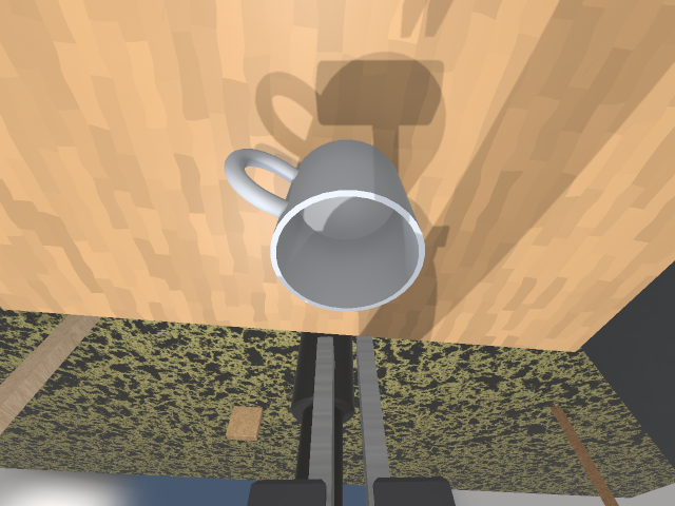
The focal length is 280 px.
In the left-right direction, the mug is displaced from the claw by 0.002 metres left.
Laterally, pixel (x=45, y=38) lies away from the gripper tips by 0.161 metres left.
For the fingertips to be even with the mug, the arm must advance 0.134 metres.
